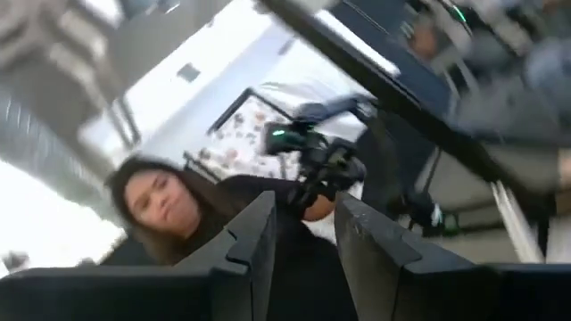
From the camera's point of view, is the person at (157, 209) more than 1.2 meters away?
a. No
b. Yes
a
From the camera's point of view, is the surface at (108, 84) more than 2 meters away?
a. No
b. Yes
b
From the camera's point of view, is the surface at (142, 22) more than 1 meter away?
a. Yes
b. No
a
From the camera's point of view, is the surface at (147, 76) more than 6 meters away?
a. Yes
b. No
b
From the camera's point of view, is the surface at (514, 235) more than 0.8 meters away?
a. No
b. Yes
a
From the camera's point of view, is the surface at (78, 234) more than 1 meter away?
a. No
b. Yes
b
